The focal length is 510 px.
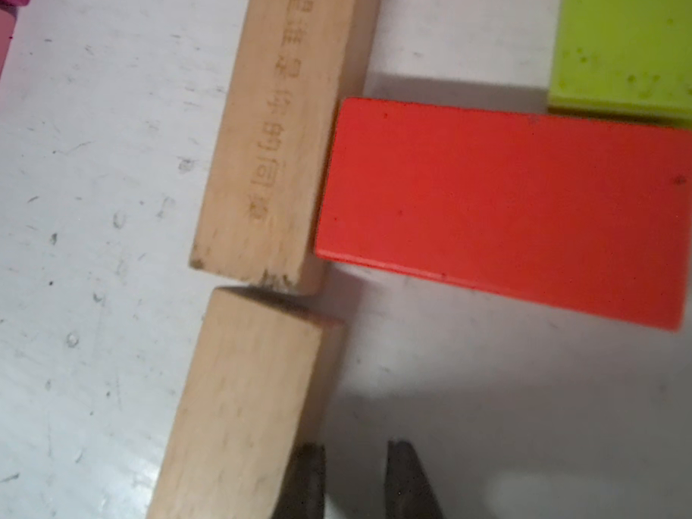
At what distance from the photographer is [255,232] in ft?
0.327

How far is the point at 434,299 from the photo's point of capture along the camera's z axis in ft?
0.340

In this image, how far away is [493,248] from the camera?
3.40 inches

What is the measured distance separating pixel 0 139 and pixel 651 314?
16.0 cm

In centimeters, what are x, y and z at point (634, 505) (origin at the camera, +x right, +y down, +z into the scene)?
(4.9, 3.8, 9.2)

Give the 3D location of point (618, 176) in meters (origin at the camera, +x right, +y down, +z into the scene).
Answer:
(0.044, -0.013, 0.081)

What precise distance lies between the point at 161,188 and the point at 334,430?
2.59 inches

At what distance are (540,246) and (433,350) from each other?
0.099ft

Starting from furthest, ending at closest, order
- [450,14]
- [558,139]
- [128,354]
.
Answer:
[128,354]
[450,14]
[558,139]

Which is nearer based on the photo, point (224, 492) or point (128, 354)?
point (224, 492)

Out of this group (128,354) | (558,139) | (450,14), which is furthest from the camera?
(128,354)

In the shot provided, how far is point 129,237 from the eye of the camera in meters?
0.125

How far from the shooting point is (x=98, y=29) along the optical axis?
0.132m

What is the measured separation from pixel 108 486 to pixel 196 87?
0.288 ft

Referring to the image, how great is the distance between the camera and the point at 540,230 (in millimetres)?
84

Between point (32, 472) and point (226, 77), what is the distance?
0.099 m

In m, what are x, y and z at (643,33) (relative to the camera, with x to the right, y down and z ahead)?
(0.049, -0.035, 0.080)

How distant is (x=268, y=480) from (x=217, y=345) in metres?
0.024

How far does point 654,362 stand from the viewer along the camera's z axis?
0.300 ft

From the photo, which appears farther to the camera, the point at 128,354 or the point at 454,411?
the point at 128,354

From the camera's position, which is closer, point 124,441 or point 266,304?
point 266,304

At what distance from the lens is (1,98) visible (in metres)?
0.141

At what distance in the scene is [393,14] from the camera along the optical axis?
107 mm
